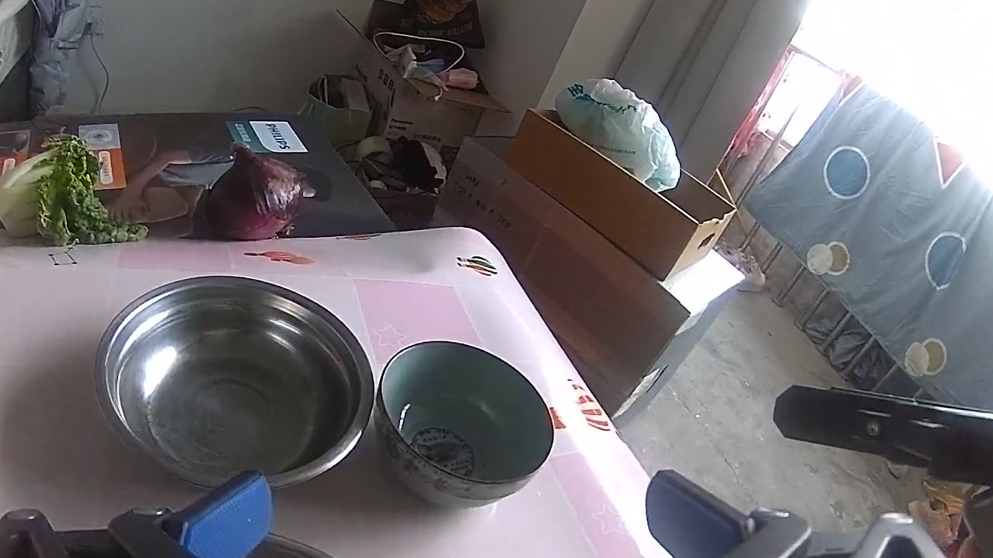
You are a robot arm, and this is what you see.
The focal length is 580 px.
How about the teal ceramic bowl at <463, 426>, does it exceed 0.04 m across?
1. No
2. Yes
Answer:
2
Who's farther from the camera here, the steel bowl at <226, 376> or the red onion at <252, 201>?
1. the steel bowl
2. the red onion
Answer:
2
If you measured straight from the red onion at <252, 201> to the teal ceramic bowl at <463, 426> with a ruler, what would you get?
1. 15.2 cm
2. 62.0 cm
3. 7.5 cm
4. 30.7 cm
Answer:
4
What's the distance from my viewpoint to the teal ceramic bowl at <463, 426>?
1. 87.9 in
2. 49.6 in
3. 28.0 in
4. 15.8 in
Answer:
4
